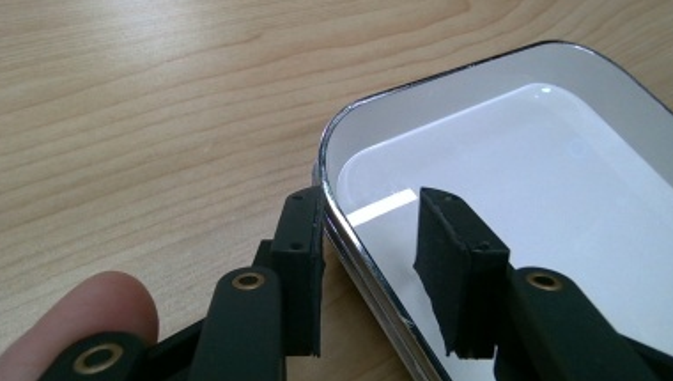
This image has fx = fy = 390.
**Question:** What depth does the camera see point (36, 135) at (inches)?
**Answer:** around 5.0 inches

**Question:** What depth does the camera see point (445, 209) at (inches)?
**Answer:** around 3.3 inches

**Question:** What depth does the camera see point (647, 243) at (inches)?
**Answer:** around 6.0 inches

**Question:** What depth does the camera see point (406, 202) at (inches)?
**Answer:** around 5.0 inches

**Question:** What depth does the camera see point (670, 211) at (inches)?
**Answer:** around 6.4 inches

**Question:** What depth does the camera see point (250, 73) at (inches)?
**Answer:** around 6.4 inches

